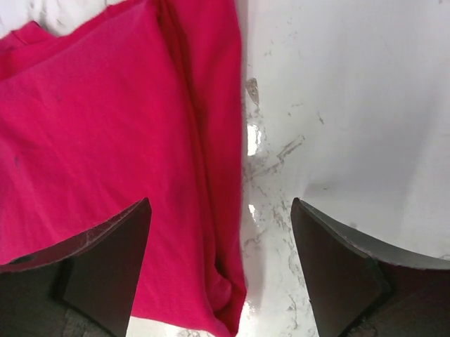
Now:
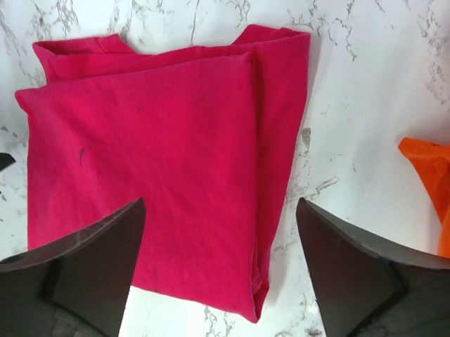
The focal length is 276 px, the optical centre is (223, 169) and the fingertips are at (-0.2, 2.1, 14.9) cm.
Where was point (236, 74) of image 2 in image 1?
[140, 25]
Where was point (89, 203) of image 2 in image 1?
[35, 217]
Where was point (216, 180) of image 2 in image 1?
[150, 166]
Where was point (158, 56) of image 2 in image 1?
[73, 33]
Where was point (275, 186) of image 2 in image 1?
[225, 161]
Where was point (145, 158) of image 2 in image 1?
[77, 155]
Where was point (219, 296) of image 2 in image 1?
[173, 311]
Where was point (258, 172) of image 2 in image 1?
[197, 147]
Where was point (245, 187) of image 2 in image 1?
[182, 168]
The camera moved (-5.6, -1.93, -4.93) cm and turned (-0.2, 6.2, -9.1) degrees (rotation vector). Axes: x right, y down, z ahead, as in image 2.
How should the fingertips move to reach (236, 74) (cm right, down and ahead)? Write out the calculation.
In image 1: (140, 25)
Lens distortion: small
Corrected for the turn = (140, 25) rotated by (0.2, -6.2, 9.1) degrees = (131, 5)
Shift in x = 131 - 236 = -105 px
Pixels from centre = 131 - 223 = -92 px
Depth = (focal length * move right - pixels from centre * move ahead) / shift = (276 * (-5.6) - (-92) * (-4.93)) / (-105) = (-1545.6 - 453.56) / (-105) = -1999.16 / (-105) = 19.0 cm
Right of the camera = (x - centre x) * depth / focal length = (236 - 223) * 19.0 / 276 = 0.9 cm
Down from the camera = (y - centre y) * depth / focal length = (74 - 169) * 19.0 / 276 = -6.5 cm
Offset = (right, down, depth) - fingertips = (0.9, -6.5, 19.0) - (-0.2, 2.1, 14.9) = (1.1, -8.6, 4.1) cm
If I closed now, would that point be between the fingertips? no
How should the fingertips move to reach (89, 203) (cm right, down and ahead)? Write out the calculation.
In image 1: (35, 217)
Lens distortion: small
Corrected for the turn = (35, 217) rotated by (0.2, -6.2, 9.1) degrees = (-18, 185)
Shift in x = -18 - 89 = -107 px
Pixels from centre = -18 - 223 = -241 px
Depth = (focal length * move right - pixels from centre * move ahead) / shift = (276 * (-5.6) - (-241) * (-4.93)) / (-107) = (-1545.6 - 1188.13) / (-107) = -2733.73 / (-107) = 25.5 cm
Right of the camera ≈ -12.6 cm
Down from the camera ≈ 3.2 cm
Offset = (right, down, depth) - fingertips = (-12.6, 3.2, 25.5) - (-0.2, 2.1, 14.9) = (-12.4, 1.1, 10.6) cm
If I closed now, would that point be between the fingertips? no
